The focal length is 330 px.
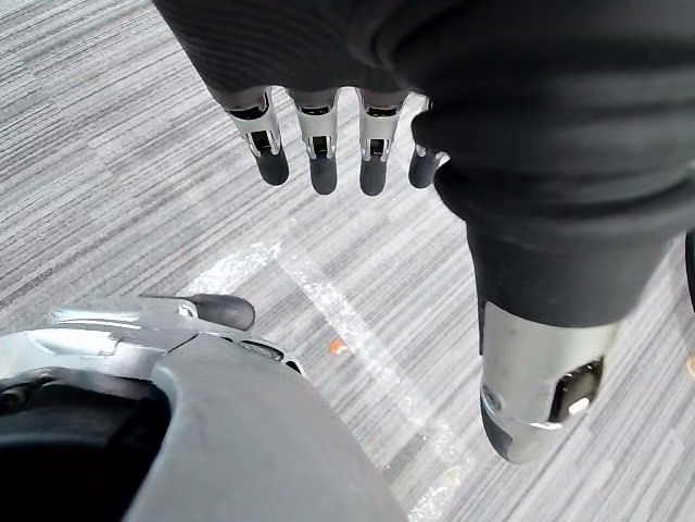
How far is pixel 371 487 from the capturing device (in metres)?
0.117

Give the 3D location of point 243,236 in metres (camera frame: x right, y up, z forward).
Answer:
(-0.189, 0.057, 0.546)

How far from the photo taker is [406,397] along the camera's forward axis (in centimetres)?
61.3

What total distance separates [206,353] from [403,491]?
58.1 centimetres

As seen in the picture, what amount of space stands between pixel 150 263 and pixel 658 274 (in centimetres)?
115.6

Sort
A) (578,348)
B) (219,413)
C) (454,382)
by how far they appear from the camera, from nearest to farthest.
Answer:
(578,348) < (219,413) < (454,382)

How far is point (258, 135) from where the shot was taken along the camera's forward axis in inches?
5.54

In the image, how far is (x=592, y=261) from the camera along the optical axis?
0.060m

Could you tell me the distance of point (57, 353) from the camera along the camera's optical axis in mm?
161

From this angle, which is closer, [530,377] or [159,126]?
[530,377]

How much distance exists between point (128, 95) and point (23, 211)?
231 mm

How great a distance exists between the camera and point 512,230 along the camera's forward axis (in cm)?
6.2

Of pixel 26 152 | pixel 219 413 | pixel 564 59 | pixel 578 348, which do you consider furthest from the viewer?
pixel 26 152

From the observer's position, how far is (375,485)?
0.396ft

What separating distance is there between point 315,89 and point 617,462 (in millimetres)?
1040

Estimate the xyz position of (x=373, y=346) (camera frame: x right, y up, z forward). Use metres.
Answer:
(0.028, -0.138, 0.600)

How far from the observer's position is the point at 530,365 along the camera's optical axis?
78mm

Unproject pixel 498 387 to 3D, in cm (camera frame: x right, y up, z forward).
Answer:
(3.7, -3.1, 8.7)

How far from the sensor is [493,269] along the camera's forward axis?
71 millimetres

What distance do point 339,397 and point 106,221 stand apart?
0.460 metres

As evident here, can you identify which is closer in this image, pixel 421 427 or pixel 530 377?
pixel 530 377

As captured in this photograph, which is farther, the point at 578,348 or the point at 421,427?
the point at 421,427

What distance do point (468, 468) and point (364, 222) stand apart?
20.34 inches
